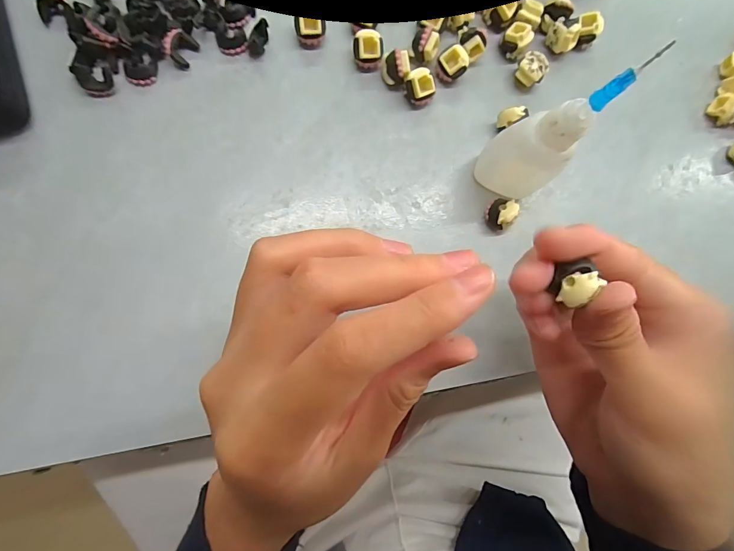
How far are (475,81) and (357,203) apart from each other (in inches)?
3.95

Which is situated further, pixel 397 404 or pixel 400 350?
pixel 397 404

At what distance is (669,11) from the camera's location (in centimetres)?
23.1

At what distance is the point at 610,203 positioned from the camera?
8.47 inches

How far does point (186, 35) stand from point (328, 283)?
0.579 ft

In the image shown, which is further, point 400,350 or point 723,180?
point 723,180

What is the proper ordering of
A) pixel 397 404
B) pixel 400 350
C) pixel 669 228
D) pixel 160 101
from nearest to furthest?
pixel 400 350 < pixel 397 404 < pixel 160 101 < pixel 669 228

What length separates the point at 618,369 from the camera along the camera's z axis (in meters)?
0.131

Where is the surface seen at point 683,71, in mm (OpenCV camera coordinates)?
(198, -127, 227)

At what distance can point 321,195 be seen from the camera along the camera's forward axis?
7.79 inches

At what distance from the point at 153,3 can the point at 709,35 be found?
32.7 centimetres

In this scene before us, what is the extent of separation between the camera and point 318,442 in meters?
0.112

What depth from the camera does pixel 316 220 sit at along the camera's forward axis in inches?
7.68

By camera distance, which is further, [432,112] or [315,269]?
[432,112]

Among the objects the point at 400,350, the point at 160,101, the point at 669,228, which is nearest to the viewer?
the point at 400,350

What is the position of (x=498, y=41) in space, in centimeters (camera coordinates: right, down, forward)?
(7.7, -13.6, 21.4)

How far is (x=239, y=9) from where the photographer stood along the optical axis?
196mm

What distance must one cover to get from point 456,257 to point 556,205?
134 millimetres

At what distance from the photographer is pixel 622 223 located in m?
0.212

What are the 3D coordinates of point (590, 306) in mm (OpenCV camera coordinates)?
(74, 10, 119)

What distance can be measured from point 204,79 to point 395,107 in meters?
0.102

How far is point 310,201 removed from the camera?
19.7 centimetres

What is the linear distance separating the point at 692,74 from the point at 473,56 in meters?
0.147
